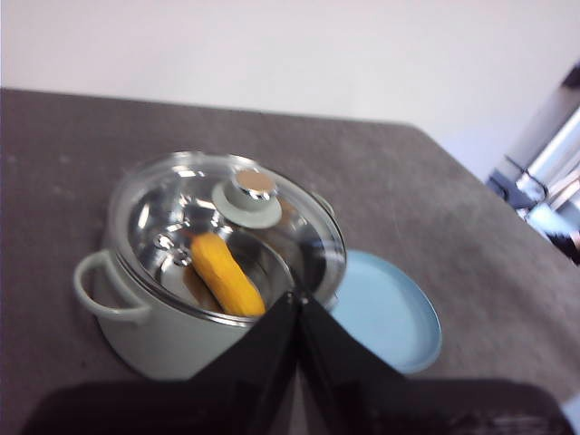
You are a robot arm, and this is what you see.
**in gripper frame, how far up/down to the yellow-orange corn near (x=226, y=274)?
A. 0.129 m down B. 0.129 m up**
A. 0.129 m down

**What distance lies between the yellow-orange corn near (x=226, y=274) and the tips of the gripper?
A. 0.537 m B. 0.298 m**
B. 0.298 m

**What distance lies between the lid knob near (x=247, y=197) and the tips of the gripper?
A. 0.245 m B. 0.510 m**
A. 0.245 m

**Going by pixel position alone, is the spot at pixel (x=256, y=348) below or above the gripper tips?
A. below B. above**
A. below

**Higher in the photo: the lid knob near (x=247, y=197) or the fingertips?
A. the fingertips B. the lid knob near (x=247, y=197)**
B. the lid knob near (x=247, y=197)

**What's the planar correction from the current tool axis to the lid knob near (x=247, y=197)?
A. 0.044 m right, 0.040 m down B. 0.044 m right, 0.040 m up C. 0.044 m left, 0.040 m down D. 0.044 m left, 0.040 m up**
C. 0.044 m left, 0.040 m down

